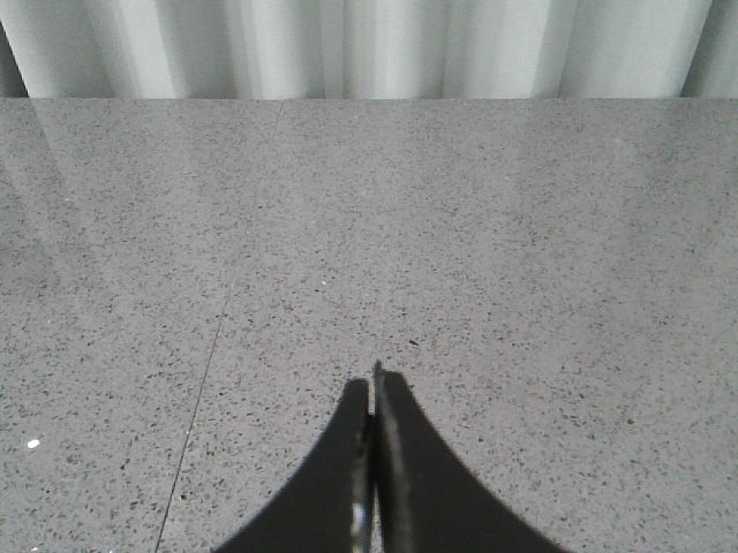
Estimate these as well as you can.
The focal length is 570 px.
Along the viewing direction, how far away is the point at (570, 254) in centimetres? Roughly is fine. 42
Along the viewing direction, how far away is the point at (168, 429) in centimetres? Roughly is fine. 30
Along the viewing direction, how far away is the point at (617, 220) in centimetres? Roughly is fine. 45
